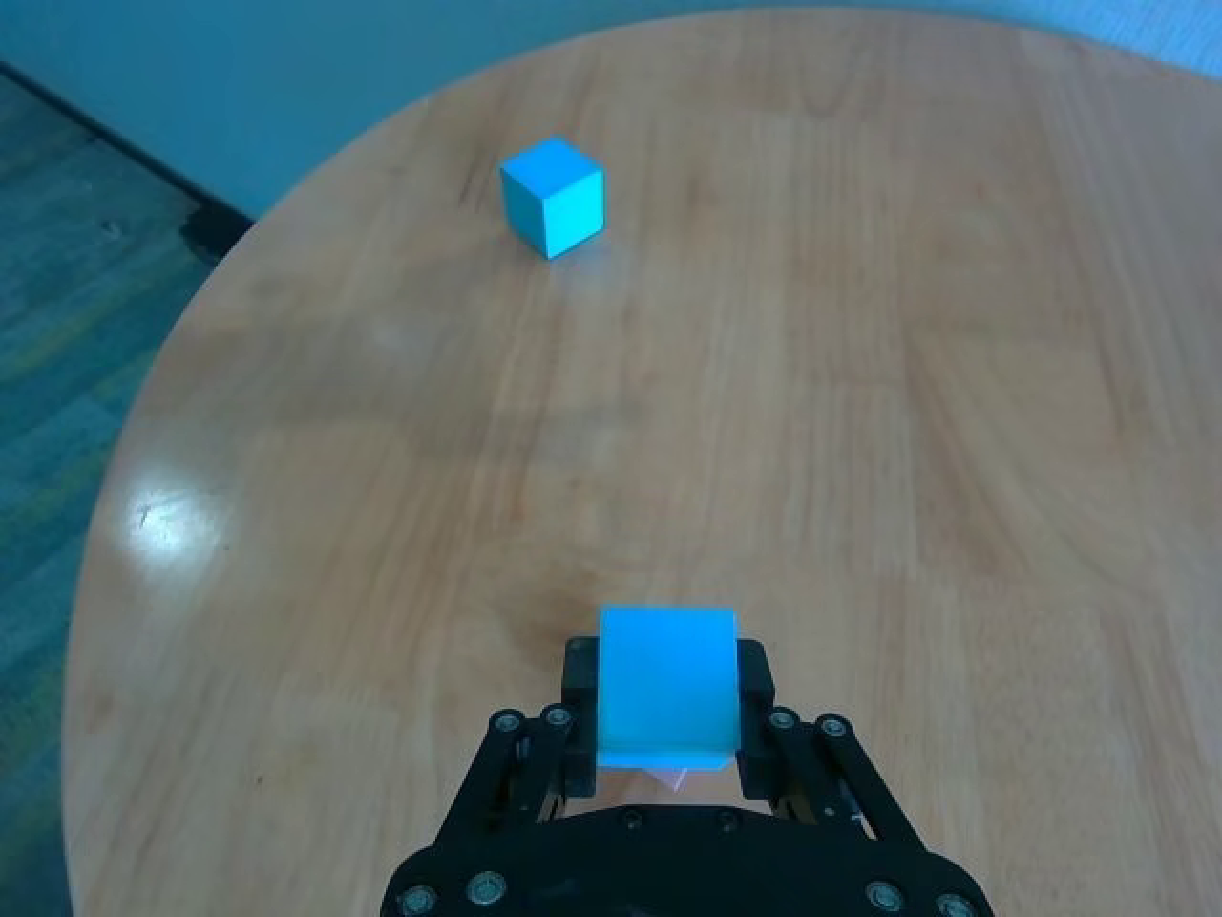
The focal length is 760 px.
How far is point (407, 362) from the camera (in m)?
0.289
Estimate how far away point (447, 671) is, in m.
0.226
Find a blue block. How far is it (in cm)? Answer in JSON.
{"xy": [548, 182], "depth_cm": 29.8}
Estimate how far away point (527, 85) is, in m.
0.387
